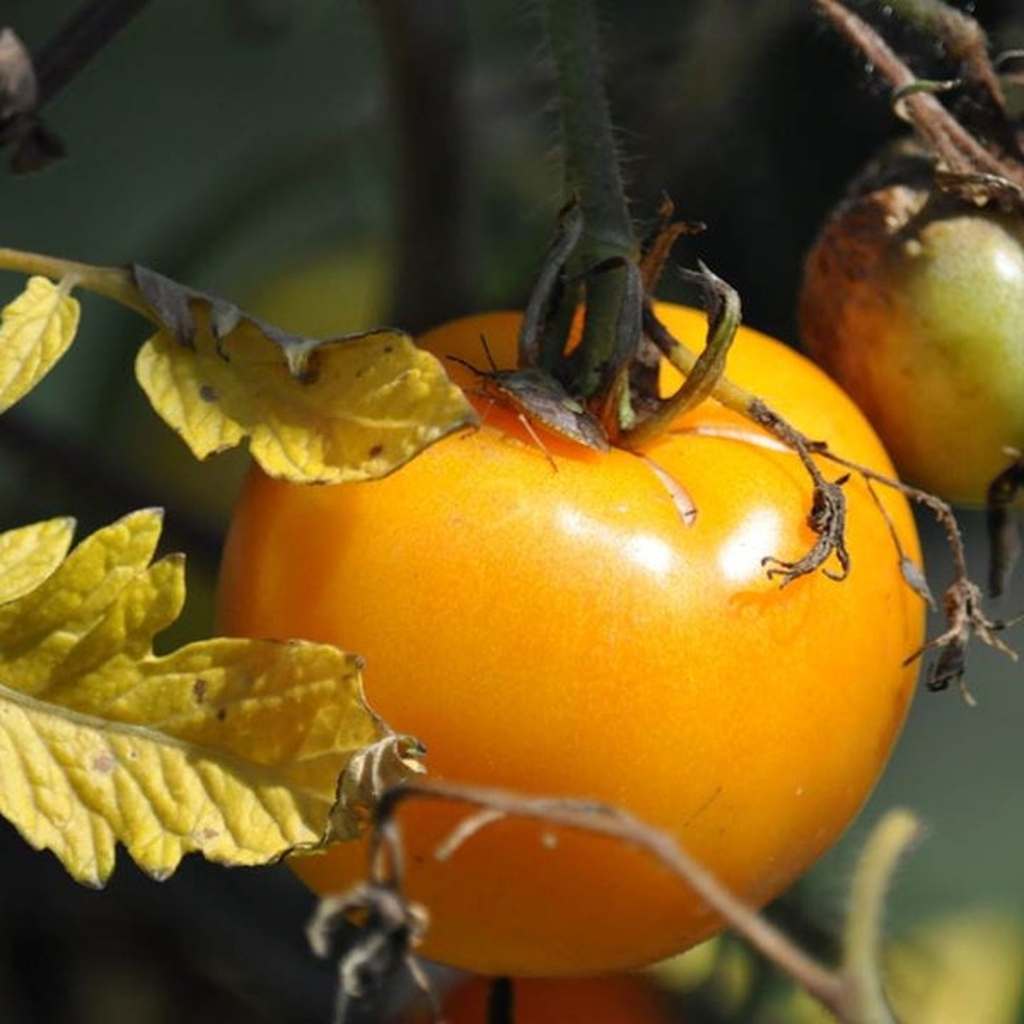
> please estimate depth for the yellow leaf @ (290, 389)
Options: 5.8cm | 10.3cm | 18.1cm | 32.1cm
32.1cm
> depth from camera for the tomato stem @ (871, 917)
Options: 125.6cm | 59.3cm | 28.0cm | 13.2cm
28.0cm
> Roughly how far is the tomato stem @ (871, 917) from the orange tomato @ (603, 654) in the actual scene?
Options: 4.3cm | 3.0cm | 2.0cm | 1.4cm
4.3cm
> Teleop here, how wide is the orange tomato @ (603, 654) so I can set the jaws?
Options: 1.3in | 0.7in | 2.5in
2.5in
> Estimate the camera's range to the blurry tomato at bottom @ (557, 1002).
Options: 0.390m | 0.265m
0.390m
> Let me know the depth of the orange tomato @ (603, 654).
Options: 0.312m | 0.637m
0.312m
